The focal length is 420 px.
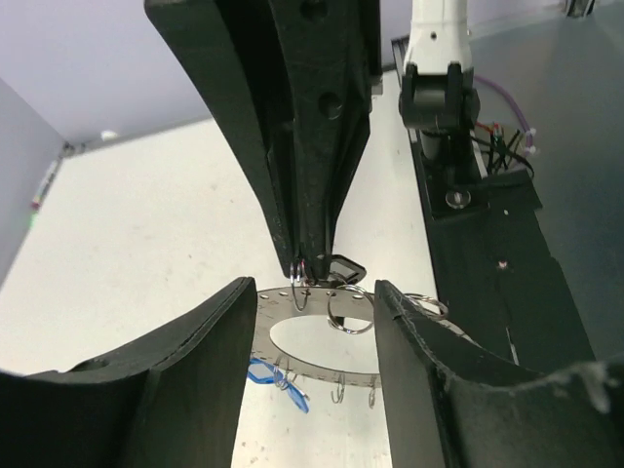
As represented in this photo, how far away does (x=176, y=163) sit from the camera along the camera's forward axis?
77.2cm

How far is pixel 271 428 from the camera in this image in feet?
1.463

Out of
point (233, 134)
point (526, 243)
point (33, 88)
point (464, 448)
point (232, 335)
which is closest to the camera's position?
point (464, 448)

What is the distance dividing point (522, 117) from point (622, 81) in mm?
144

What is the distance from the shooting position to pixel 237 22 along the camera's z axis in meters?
0.130

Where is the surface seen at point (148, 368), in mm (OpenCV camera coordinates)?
(-27, 22, 71)

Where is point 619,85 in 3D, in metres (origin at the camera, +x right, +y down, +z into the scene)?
(0.420, -0.203, 0.556)

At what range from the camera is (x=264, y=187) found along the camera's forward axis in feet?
0.538

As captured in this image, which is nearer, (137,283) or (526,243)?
(526,243)

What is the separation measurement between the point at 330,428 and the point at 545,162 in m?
0.413

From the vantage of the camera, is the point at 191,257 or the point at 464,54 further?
the point at 191,257

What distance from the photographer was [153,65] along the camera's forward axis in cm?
81.4

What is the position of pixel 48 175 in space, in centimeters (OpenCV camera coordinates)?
(-55.6, -12.2, 90.7)

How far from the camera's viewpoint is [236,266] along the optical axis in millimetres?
589

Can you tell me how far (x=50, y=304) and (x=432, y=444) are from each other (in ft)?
2.439

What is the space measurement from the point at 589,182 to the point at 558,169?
3.9cm

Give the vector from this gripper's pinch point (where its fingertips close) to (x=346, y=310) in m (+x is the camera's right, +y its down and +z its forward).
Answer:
(0.015, 0.015, 0.035)

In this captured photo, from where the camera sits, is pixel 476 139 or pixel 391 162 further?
pixel 391 162

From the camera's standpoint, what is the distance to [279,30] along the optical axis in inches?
4.88

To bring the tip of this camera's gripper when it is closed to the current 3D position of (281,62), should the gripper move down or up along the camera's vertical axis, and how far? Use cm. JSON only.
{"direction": "up", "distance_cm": 8.1}

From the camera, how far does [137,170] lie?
31.57 inches

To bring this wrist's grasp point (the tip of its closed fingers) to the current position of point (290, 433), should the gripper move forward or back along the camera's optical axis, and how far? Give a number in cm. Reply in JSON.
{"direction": "forward", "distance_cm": 28.8}

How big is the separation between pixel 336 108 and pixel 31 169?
948 millimetres

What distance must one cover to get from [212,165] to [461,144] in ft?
1.372

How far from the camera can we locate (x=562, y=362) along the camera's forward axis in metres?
0.389

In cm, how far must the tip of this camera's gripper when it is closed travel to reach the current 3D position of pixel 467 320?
34.2

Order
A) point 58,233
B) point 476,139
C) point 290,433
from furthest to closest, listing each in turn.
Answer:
1. point 58,233
2. point 476,139
3. point 290,433
